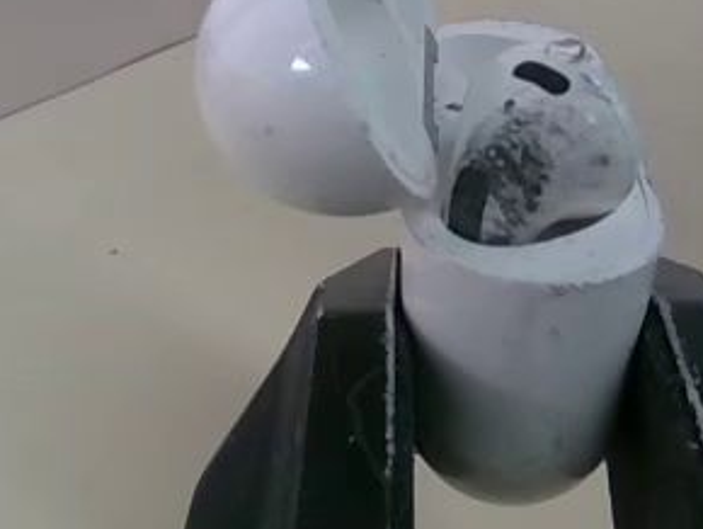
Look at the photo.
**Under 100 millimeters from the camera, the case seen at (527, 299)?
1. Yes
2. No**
1

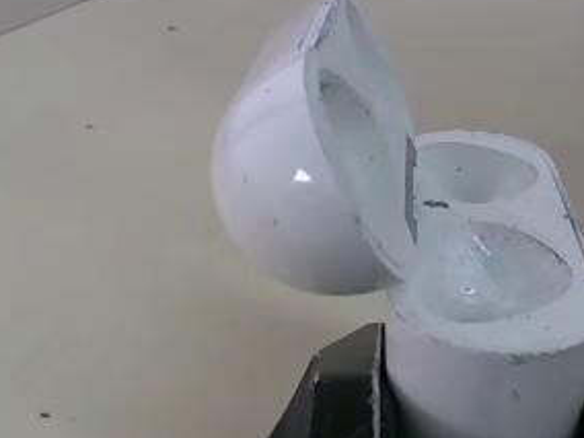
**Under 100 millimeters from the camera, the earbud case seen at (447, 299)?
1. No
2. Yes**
2

